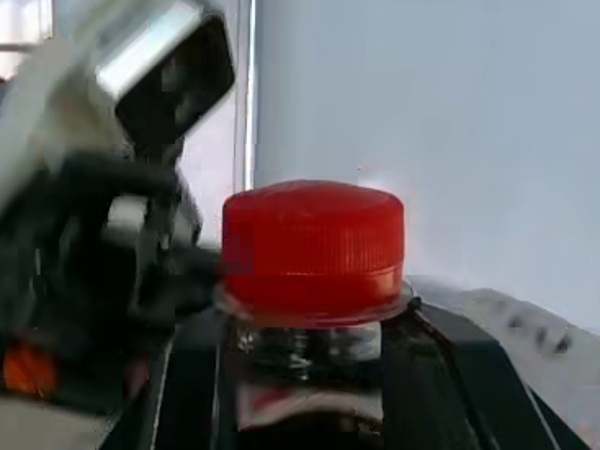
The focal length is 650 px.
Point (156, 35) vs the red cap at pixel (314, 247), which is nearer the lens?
the red cap at pixel (314, 247)
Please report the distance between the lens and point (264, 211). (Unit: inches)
~3.3 inches
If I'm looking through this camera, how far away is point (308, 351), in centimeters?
~8.4 centimeters
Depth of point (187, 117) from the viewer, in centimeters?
~18.1 centimeters
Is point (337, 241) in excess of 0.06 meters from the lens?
yep
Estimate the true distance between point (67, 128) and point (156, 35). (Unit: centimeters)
~3.1 centimeters
